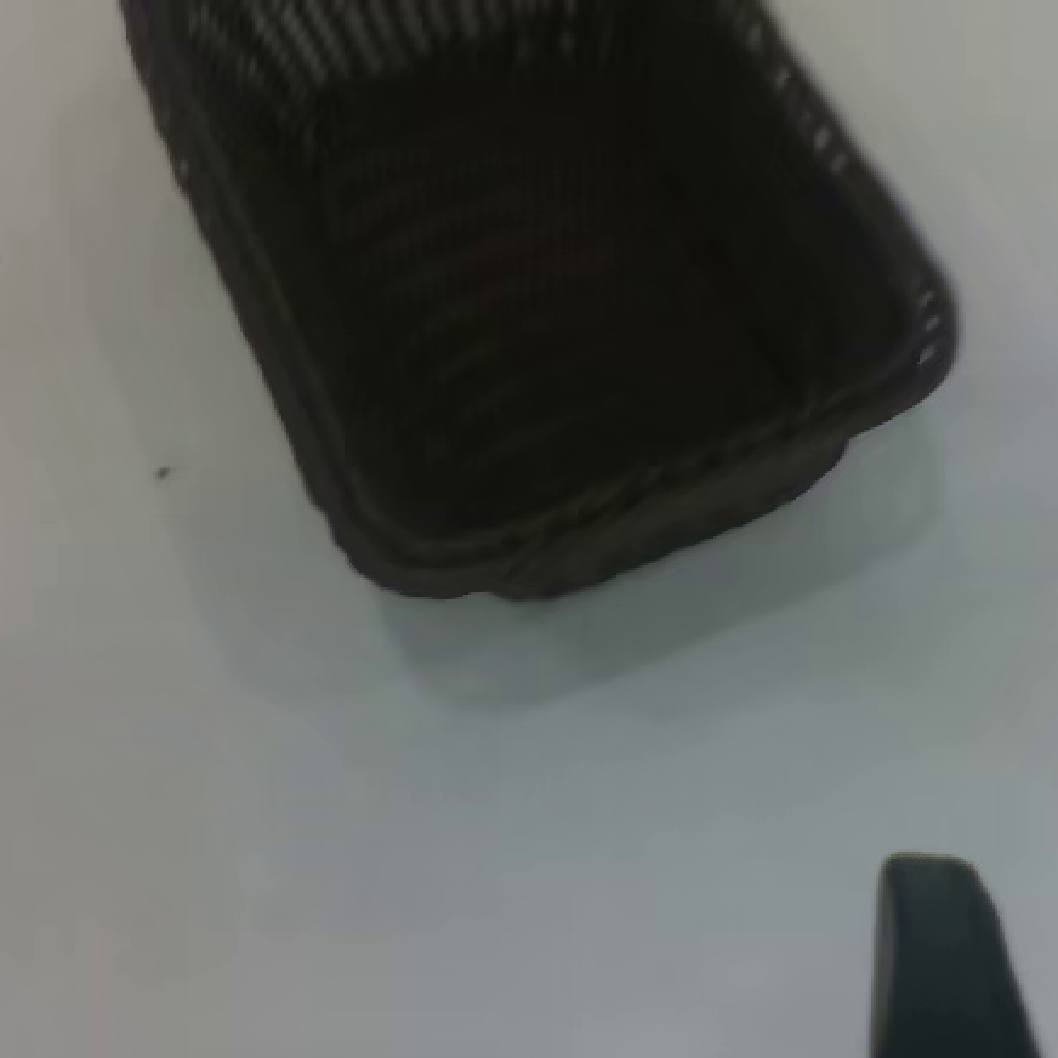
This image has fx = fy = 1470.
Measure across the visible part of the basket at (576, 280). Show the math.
Real size ≈ 19.1 cm
Edge pixels: (251, 339), (818, 98)
Apparent size = √((818 - 251)² + (339 - 98)²) = 616 px
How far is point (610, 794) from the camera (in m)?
0.474
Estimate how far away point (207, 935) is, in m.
0.460
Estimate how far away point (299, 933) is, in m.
0.460
